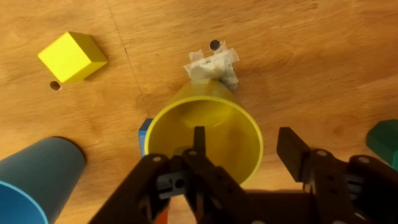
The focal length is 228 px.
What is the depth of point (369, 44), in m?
0.199
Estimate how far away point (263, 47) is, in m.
0.203
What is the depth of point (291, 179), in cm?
25.7
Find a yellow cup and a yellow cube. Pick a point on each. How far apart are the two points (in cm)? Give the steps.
Yellow cup: pixel (230, 140), depth ≈ 19.9 cm
Yellow cube: pixel (71, 59), depth ≈ 18.3 cm
Difference in the image plane ≈ 14.5 cm
Depth difference = 19.9 - 18.3 = 1.6 cm
Distance = √(difference in the image plane² + depth difference²) = √(14.5² + 1.6²) = 14.6 cm
